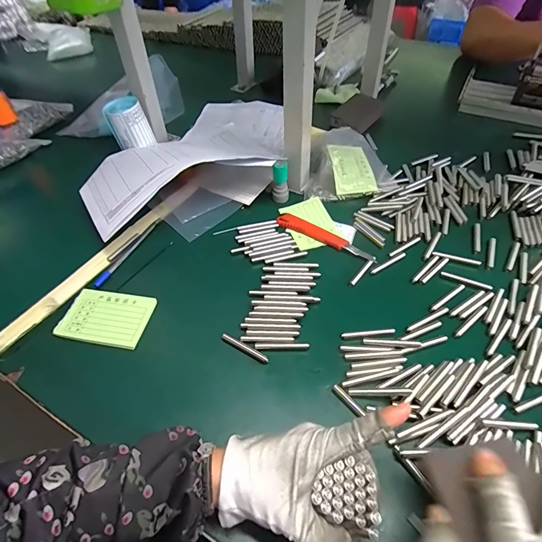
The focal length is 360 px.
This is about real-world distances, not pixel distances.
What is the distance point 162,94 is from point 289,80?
14.21 inches

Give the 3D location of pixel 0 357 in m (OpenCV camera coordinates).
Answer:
(-0.300, 0.096, 0.400)

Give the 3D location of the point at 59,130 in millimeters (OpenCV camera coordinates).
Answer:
(-461, -306, 785)

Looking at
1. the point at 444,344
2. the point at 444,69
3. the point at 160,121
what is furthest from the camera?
the point at 444,69

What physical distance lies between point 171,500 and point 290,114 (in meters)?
0.46

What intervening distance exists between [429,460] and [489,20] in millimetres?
1001

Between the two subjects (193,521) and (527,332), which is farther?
(527,332)

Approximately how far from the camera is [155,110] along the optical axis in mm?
661

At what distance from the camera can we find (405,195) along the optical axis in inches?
21.90

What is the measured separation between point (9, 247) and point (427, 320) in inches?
54.15

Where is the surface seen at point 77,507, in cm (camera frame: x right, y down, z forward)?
(-13.0, 15.9, 24.2)

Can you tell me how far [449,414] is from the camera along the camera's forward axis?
0.33 meters

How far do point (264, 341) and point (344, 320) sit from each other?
0.10 meters

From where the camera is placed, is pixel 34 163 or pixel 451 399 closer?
pixel 451 399

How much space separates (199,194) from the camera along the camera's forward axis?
590mm

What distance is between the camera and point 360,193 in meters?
0.57

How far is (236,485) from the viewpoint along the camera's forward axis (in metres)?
0.26

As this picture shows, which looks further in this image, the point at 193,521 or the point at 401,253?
the point at 401,253

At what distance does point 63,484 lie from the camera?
0.25 metres

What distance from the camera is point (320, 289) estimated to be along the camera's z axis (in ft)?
1.45

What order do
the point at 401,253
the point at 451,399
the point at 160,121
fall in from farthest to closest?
the point at 160,121 → the point at 401,253 → the point at 451,399

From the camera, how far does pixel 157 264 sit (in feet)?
1.60

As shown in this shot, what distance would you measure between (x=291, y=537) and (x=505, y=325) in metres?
0.32
